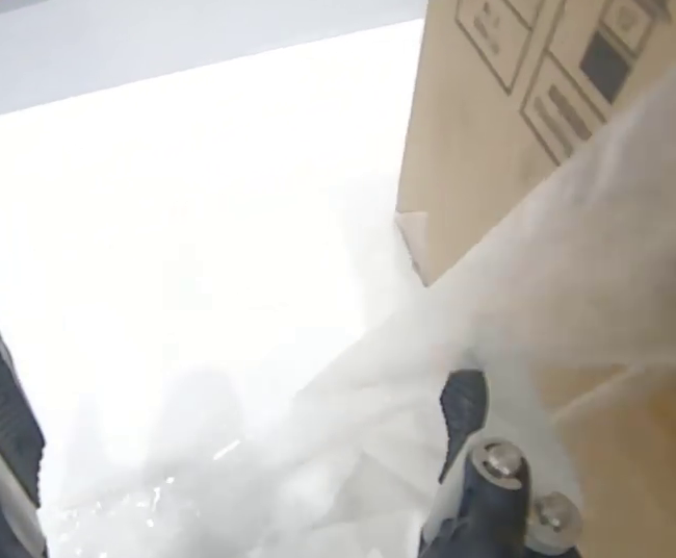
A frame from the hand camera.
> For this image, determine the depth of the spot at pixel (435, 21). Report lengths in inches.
6.1 in
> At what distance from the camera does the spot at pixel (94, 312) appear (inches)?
8.3 in
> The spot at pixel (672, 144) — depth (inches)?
3.2 in
